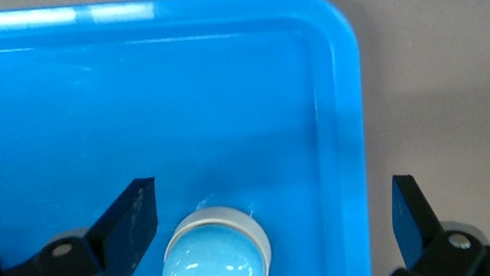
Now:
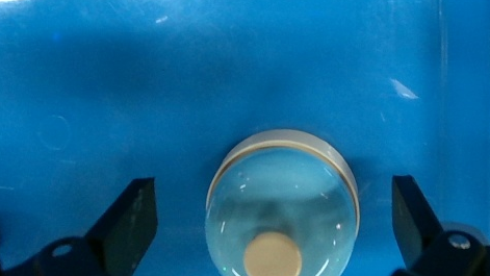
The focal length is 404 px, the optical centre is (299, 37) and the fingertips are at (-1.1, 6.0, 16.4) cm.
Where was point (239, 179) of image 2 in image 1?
[187, 250]
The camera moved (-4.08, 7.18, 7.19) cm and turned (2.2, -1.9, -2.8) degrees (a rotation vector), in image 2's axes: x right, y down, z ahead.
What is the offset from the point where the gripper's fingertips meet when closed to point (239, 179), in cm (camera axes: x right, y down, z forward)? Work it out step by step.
Same point in image 1: (187, 250)
Lens distortion: small
With the camera's turn undone = (187, 250) rotated by (-2.2, 1.9, 2.8) degrees = (188, 263)
Disparity in y = 263 − 179 = 84 px
Pixels from centre = 263 − 37 = 226 px
Depth = (focal length × move down − pixels from centre × move ahead) ÷ disparity = (404 × 7.18 − 226 × 7.19) ÷ 84 = (2900.72 − 1624.94) ÷ 84 = 1275.78 ÷ 84 = 15.2 cm
Right of the camera = (x − centre x) × depth ÷ focal length = (239 − 299) × 15.2 ÷ 404 = -2.3 cm
Down from the camera = (y − centre y) × depth ÷ focal length = (179 − 37) × 15.2 ÷ 404 = 5.3 cm
Offset = (right, down, depth) − fingertips = (-2.3, 5.3, 15.2) − (-1.1, 6.0, 16.4) = (-1.2, -0.7, -1.2) cm
Would closing now pinch that exact spot? yes
